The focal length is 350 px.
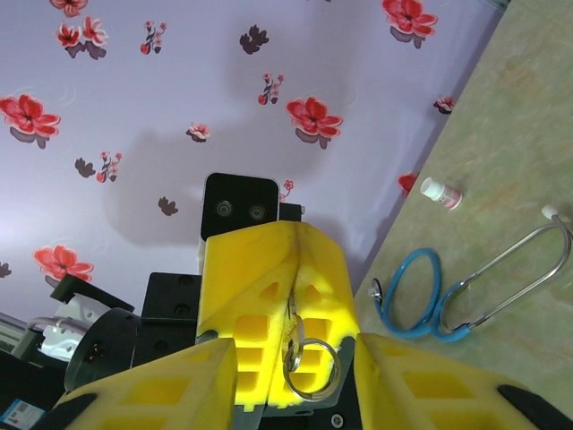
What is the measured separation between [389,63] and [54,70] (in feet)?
2.165

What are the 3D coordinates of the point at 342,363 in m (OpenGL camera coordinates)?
(0.017, -0.047, -0.111)

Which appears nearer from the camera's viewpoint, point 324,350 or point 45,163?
point 324,350

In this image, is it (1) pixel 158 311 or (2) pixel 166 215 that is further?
(2) pixel 166 215

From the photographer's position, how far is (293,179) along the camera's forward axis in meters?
0.718

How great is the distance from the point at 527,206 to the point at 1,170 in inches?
34.55

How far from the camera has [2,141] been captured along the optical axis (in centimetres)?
67.2

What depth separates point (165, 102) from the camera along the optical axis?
68.5cm

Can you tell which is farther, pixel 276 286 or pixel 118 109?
pixel 118 109

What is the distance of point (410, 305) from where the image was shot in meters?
0.485

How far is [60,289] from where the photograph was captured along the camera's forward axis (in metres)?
0.364

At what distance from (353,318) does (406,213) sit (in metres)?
0.557

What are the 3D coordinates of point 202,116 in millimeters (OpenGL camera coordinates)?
(-172, 198, -693)

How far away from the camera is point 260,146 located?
707mm

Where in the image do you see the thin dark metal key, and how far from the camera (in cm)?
(291, 327), 10.0 cm

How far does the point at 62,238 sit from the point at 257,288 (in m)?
0.755

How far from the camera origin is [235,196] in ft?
0.629

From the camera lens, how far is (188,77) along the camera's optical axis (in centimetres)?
68.3
